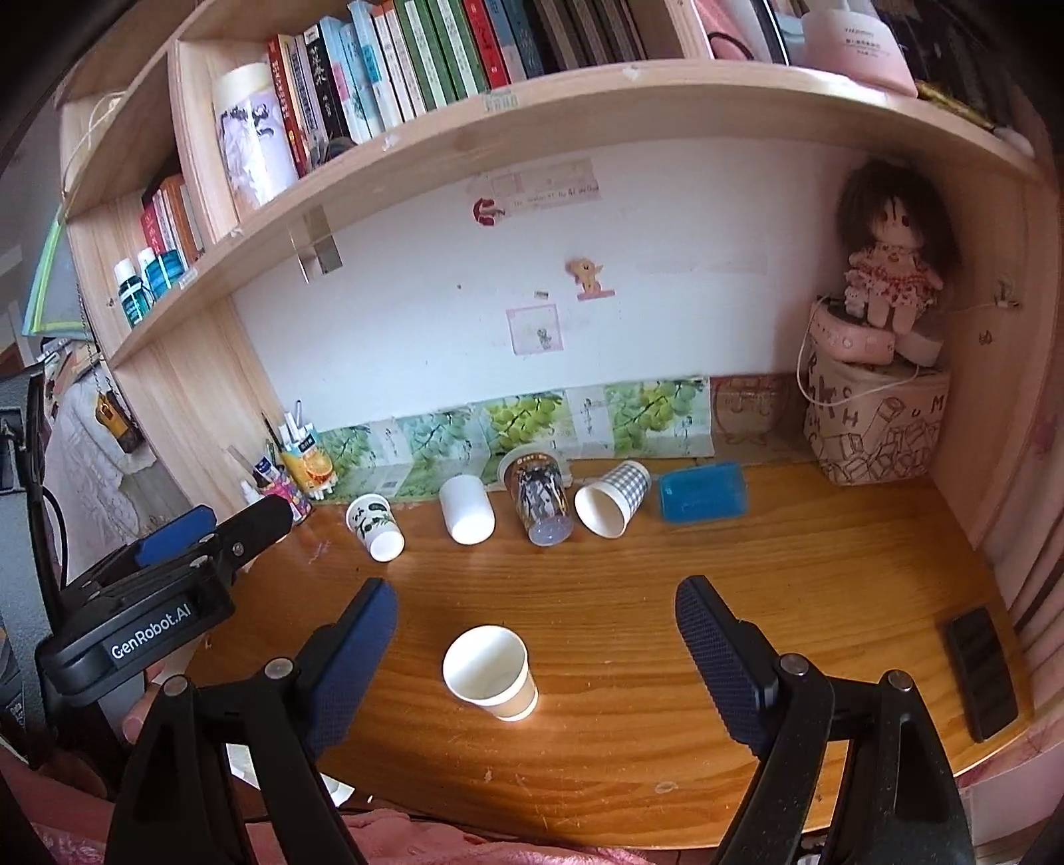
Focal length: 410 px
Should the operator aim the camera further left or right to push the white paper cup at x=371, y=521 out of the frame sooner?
Right
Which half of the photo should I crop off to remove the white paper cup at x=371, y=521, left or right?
Left
